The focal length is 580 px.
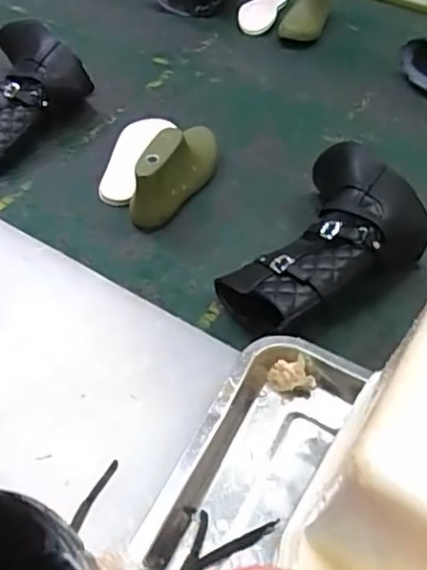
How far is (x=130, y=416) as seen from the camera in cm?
44.4

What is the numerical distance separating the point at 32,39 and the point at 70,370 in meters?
0.477

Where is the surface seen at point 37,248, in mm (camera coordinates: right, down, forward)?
(-168, -35, 541)

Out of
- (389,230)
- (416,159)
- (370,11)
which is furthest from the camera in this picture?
(370,11)

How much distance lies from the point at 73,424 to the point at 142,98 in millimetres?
538

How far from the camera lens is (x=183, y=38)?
0.936m

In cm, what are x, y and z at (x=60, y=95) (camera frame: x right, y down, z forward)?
(-19.8, -24.7, 72.3)

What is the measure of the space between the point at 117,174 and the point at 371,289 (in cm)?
33.0

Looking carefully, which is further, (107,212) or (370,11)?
(370,11)

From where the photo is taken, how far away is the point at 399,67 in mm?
907

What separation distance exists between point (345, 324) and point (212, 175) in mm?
245

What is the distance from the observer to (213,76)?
861 mm

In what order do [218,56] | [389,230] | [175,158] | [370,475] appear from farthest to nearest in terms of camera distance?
[218,56] > [175,158] > [389,230] > [370,475]

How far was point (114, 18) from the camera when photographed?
97.7 centimetres

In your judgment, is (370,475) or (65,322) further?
(65,322)

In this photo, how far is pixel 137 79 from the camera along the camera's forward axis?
855mm

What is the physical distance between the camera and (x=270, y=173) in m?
0.724

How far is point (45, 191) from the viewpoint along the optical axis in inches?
25.87

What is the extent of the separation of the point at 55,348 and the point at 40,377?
0.028m

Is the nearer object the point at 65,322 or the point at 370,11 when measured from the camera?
the point at 65,322

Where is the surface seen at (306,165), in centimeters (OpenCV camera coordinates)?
(11.9, -15.5, 74.7)

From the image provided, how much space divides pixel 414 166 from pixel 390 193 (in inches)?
8.41

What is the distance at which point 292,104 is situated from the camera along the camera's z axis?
828mm
